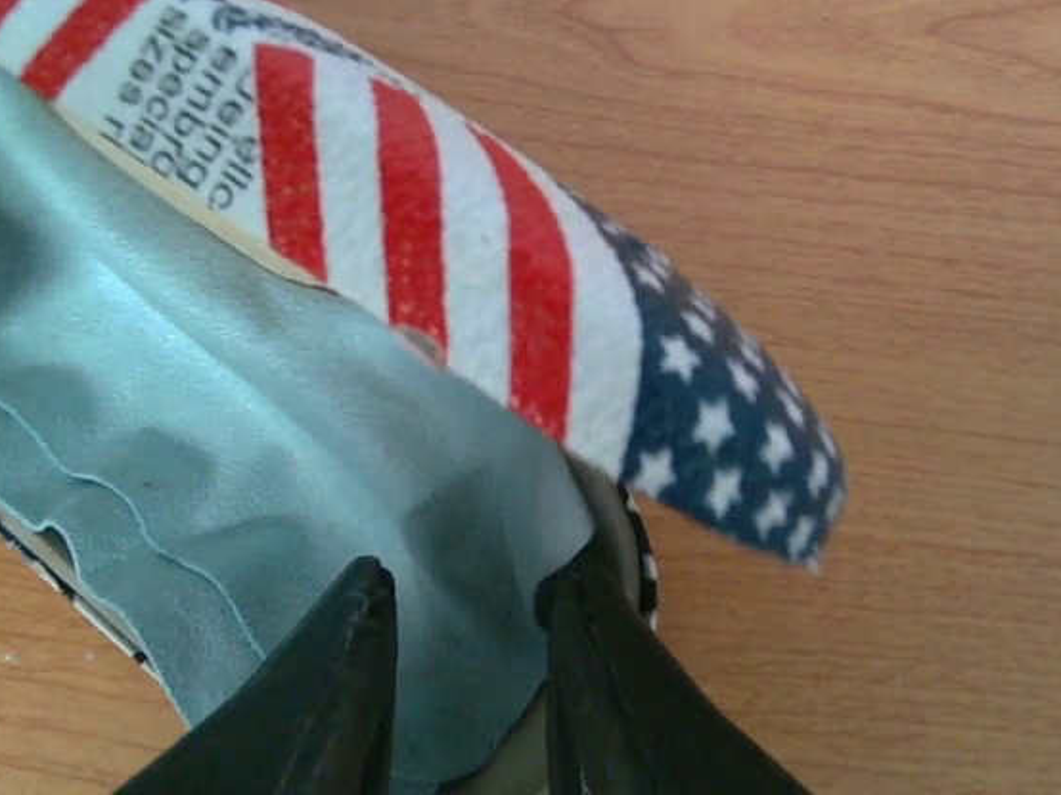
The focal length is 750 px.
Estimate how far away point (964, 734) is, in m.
0.102
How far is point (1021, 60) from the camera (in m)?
0.132
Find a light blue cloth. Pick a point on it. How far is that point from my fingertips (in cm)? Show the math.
Where the fingertips would meet: pixel (476, 587), depth: about 9.6 cm
Light blue cloth: pixel (225, 435), depth: about 11.4 cm
Ahead = object depth - fingertip depth = 11.4 - 9.6 = 1.8 cm
Right of the fingertips: about -3.8 cm
Down from the fingertips: about -1.7 cm
Distance = sqrt(ahead^2 + right^2 + down^2) = sqrt(1.8^2 + (-3.8)^2 + (-1.7)^2) = 4.5 cm
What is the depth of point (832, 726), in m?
0.103
